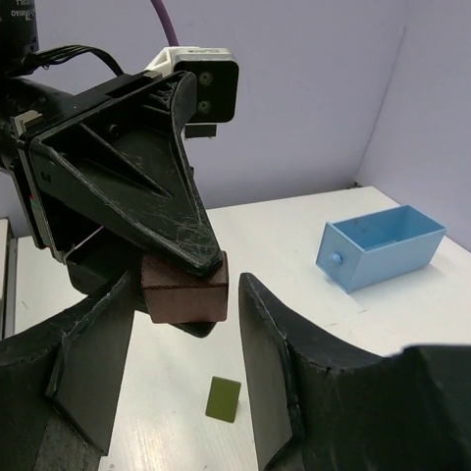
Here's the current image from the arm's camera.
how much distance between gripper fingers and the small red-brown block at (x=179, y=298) 0.012 meters
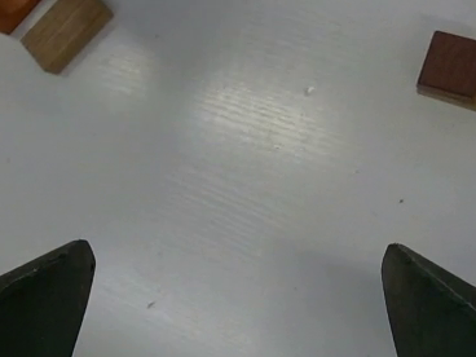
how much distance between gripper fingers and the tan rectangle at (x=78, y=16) 0.253 meters
